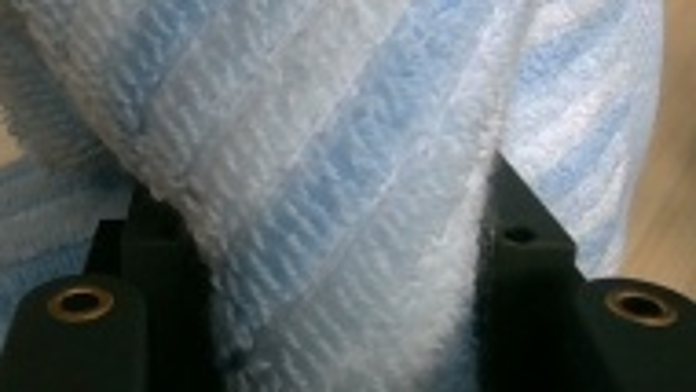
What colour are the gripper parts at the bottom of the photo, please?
The gripper parts are black, with brass-coloured rings around two of the holes.
Work out how far the spot at pixel x=371, y=302 is from the camera's viewpoint. Measure in inches.
2.9 inches
So how far away from us is the towel at x=346, y=20 in this picture? Measure in inches.
2.9 inches
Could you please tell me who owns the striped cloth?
I'm sorry, but the photo doesn't show who owns the cloth.
What depth does the camera see the spot at pixel x=174, y=371 at? Measure in inches.
3.1 inches
What's the camera depth reading for the spot at pixel x=467, y=199? Measure in inches.
3.1 inches
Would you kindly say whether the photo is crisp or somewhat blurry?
The photo is somewhat blurry, with soft edges and little fine detail.
